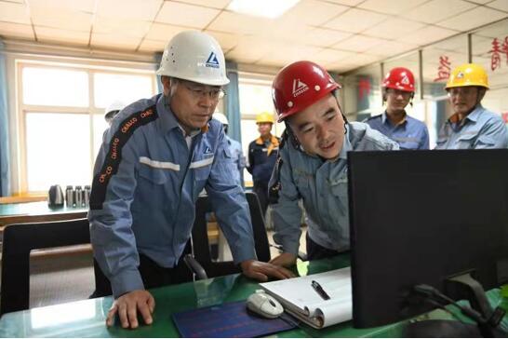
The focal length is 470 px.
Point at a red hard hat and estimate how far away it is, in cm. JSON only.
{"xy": [300, 88], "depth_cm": 151.7}
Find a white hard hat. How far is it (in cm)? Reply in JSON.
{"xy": [194, 59], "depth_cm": 167.2}
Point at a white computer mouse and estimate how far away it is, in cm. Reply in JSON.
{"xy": [264, 305], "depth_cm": 124.5}
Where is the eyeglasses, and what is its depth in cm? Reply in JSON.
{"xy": [204, 91], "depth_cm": 168.1}
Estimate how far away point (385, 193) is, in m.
0.970
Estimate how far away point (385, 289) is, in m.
0.980
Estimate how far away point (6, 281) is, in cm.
148.1
